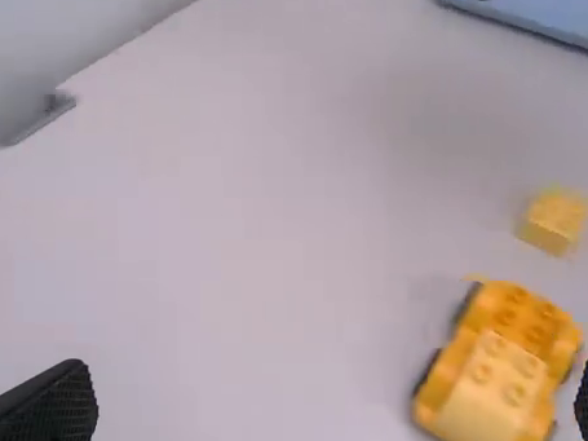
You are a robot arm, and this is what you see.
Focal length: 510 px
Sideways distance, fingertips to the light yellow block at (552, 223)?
right 0.135 meters
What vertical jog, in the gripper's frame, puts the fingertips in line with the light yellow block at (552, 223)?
down 0.077 meters
